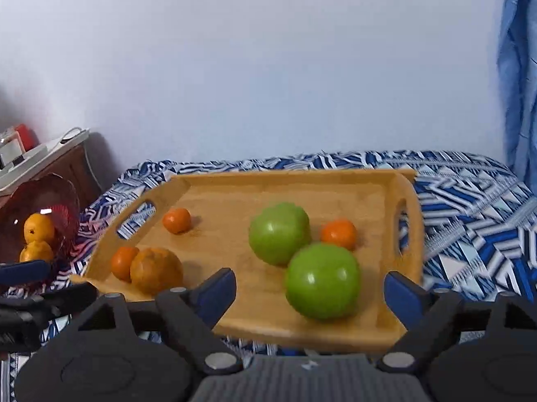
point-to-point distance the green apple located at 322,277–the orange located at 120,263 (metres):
0.213
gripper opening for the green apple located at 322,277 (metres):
0.052
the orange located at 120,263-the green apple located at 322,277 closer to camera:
green apple
